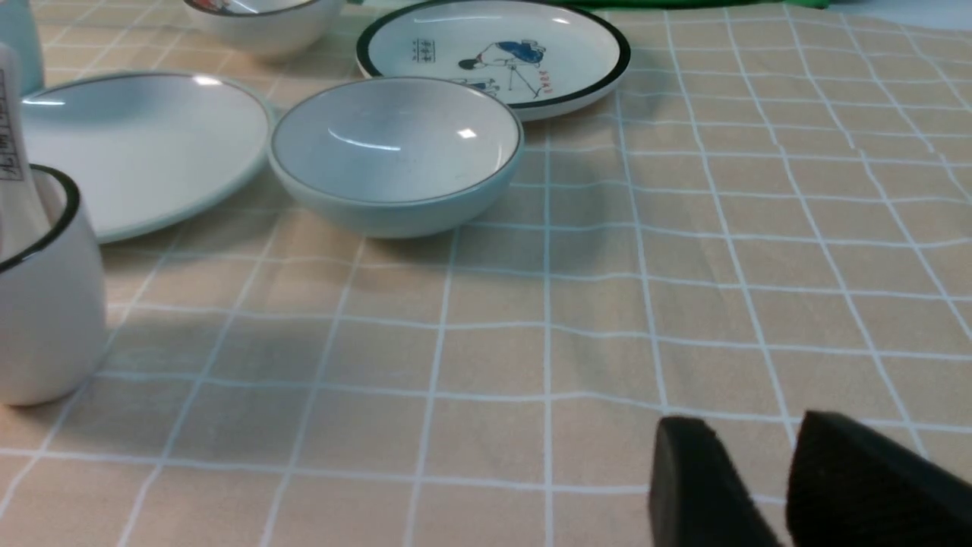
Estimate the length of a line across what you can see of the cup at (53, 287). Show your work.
Physical size ~ 8.9 cm
Edges: (53, 169), (53, 399)
Apparent size = 399 - 169 = 230 px
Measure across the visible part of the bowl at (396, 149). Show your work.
Physical size ~ 12.1 cm
Edges: (270, 158), (519, 158)
Apparent size = 519 - 270 = 249 px
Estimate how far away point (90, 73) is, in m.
0.492
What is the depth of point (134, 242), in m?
0.353
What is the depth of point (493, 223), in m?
0.370
